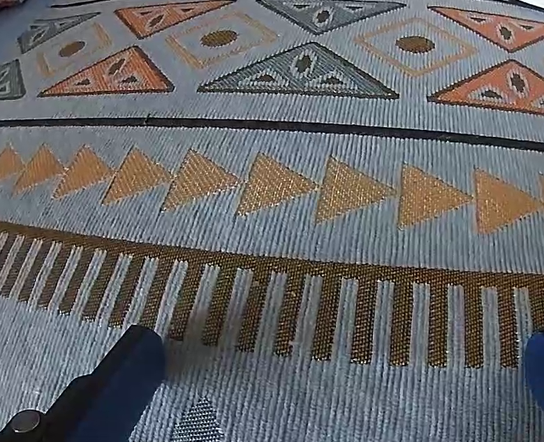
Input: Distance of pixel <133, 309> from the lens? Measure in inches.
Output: 5.1
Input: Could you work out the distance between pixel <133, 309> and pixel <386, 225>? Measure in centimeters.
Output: 8.5
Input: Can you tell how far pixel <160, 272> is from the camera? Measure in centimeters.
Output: 13.6
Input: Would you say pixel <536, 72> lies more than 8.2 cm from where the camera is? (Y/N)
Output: Y.
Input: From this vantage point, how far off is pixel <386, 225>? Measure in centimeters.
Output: 13.5
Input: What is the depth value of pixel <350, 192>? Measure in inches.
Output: 5.7
